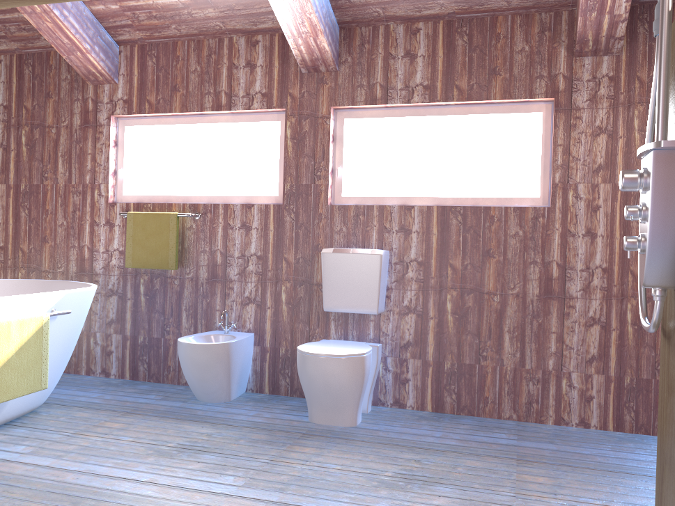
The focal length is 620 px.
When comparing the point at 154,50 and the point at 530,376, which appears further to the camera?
the point at 154,50

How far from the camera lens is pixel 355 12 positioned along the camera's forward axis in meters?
3.51

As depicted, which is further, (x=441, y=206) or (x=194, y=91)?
(x=194, y=91)

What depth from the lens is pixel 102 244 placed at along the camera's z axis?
4.15 m

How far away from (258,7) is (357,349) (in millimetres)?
2046

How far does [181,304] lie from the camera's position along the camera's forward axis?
156 inches

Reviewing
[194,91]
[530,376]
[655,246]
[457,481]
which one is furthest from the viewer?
[194,91]

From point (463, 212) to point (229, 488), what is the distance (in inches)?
75.6

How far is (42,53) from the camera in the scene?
4.30 metres

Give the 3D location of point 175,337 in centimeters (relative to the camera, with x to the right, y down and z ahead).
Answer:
(-104, 55, 398)

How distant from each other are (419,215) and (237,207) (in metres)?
1.15

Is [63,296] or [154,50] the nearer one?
[63,296]

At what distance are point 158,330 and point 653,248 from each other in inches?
130

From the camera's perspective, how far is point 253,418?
3250 mm

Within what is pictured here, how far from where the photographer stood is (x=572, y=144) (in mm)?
3259

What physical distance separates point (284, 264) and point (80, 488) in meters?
1.79

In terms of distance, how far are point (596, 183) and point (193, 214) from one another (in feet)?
7.72

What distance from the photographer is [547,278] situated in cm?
330

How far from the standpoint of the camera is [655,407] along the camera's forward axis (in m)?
3.14

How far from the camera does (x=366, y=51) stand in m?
3.60

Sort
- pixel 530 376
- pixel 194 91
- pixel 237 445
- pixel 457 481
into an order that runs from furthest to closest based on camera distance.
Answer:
pixel 194 91 → pixel 530 376 → pixel 237 445 → pixel 457 481

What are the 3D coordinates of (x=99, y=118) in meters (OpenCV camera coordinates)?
(-1.59, -0.90, 4.16)

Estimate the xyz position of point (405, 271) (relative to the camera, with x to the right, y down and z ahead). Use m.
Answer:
(0.39, 0.10, 3.53)
